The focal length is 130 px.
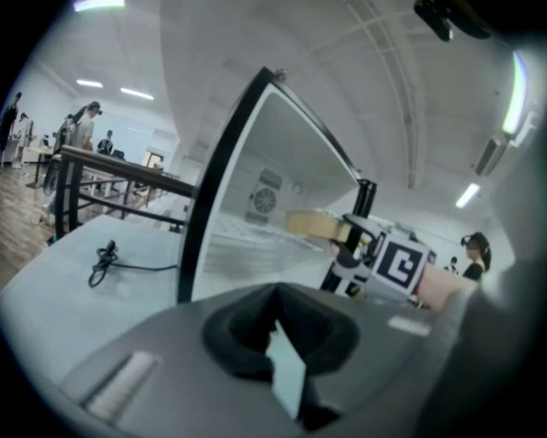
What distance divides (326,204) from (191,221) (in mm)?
398

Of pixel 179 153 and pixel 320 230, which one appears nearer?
pixel 320 230

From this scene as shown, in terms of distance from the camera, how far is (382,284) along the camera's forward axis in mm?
113

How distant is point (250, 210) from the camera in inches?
15.27

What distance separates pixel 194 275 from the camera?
0.481 ft

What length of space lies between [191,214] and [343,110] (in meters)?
3.105

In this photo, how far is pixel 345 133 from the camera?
2.445 m

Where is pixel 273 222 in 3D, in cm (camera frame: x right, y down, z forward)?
(-0.4, 1.3, 44.6)

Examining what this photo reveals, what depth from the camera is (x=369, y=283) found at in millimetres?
126

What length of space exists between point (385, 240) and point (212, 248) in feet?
1.249

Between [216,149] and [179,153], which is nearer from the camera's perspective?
[216,149]

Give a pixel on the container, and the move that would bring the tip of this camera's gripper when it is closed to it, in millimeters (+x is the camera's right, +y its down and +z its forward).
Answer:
(315,225), offset (63, -43, 105)

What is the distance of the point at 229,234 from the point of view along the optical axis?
0.198 m

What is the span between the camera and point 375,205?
3696mm

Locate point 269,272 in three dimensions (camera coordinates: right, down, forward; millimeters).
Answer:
(-17, 198, 457)

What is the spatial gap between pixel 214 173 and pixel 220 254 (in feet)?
0.950

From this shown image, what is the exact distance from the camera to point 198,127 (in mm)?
2699

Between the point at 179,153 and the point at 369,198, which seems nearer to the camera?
the point at 369,198
